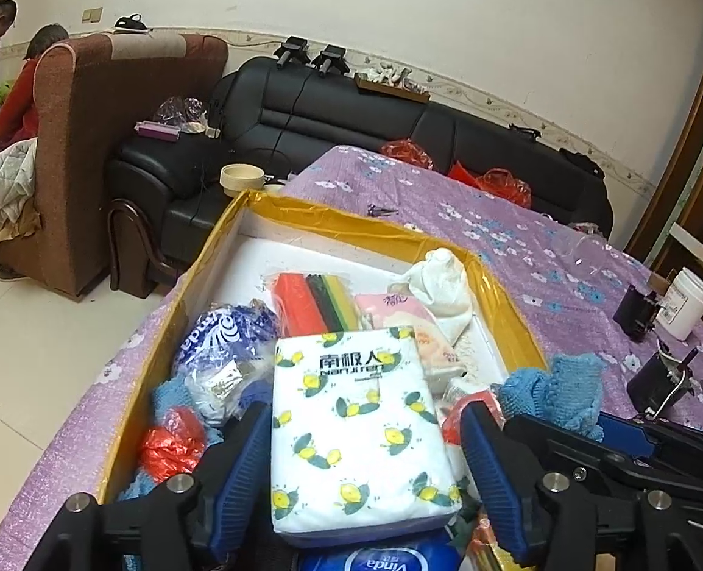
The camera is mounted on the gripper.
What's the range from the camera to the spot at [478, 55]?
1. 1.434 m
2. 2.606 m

1

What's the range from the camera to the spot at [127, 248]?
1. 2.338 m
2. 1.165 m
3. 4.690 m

2

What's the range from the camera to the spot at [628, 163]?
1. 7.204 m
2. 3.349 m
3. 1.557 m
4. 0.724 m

3

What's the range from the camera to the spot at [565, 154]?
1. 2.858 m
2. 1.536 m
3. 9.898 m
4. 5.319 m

2

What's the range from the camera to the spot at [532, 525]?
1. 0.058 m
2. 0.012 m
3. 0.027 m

1

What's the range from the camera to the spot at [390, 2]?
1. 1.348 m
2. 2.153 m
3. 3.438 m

1

